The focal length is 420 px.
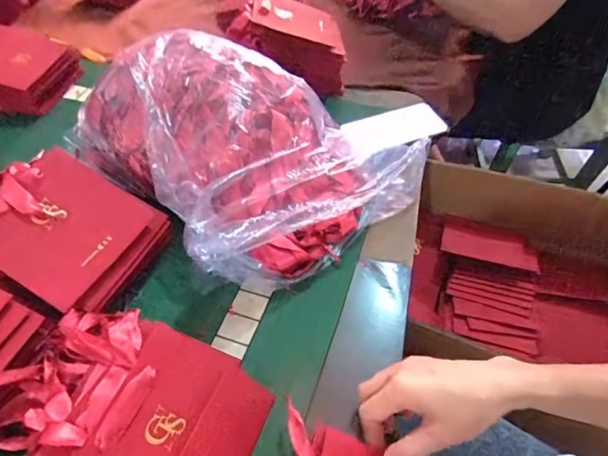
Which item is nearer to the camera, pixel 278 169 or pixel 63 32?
pixel 278 169

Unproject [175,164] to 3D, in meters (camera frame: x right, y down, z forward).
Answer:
(-0.153, -0.076, 0.497)

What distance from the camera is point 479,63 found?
78.3cm

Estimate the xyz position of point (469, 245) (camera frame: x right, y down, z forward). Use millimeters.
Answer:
(300, 33, 758)

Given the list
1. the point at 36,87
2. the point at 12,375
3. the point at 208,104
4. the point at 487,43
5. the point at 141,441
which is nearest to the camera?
the point at 141,441

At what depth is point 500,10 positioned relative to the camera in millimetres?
730

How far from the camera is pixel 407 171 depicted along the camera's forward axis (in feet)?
1.771

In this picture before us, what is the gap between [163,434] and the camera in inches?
13.69

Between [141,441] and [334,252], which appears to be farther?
[334,252]

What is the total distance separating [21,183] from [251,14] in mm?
414

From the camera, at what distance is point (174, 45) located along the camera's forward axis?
56.5 cm

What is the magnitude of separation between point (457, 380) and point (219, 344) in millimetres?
245

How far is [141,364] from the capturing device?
351 millimetres

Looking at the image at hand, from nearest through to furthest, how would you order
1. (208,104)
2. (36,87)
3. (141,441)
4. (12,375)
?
(141,441) → (12,375) → (208,104) → (36,87)

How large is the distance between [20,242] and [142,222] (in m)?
0.119

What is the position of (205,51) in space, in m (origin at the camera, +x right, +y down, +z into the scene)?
(-0.132, -0.235, 0.556)

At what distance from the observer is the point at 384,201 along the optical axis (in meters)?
0.553

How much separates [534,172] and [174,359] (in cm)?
123.9

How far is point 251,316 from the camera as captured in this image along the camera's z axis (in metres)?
0.479

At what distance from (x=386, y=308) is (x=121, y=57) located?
50.5cm

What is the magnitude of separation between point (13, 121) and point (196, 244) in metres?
0.548

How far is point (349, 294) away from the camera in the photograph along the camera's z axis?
1.746 ft

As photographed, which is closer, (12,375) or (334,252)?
(12,375)
